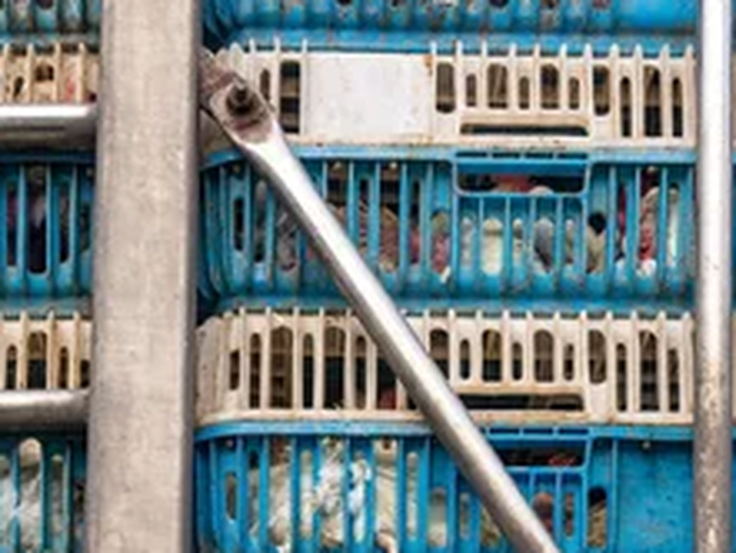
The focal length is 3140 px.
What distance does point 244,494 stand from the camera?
3668 millimetres

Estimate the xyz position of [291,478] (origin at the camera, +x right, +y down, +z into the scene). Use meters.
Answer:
(-0.09, 0.24, 3.68)

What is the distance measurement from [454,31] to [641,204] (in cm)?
31

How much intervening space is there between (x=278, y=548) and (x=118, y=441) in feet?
0.83

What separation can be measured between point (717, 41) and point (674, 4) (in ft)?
0.40

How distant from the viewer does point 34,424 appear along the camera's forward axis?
3.58 m

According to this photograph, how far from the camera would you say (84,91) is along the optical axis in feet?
12.5

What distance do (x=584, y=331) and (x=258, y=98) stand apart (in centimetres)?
47

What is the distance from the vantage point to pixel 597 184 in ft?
12.4

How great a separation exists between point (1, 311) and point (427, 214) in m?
0.52

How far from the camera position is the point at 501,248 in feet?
12.4

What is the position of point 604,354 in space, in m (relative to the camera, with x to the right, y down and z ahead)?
(0.28, 0.09, 3.73)

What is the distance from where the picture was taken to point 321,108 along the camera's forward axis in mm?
3798

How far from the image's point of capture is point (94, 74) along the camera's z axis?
381 cm

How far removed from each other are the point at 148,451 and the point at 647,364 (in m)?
0.62

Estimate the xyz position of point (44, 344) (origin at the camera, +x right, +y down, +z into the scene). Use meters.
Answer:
(-0.38, 0.08, 3.73)

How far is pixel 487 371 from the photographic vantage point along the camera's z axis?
3.75 metres

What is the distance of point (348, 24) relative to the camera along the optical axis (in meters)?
3.84
